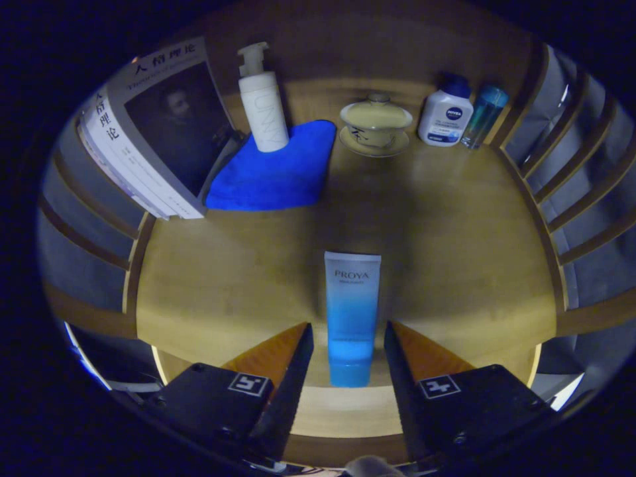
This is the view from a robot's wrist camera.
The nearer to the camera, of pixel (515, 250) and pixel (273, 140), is pixel (515, 250).
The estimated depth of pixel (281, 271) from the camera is 18.5 cm.
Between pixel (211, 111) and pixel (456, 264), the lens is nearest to pixel (456, 264).
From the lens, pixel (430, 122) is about 20.0 cm away.
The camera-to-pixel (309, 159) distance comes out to 22.9 cm.
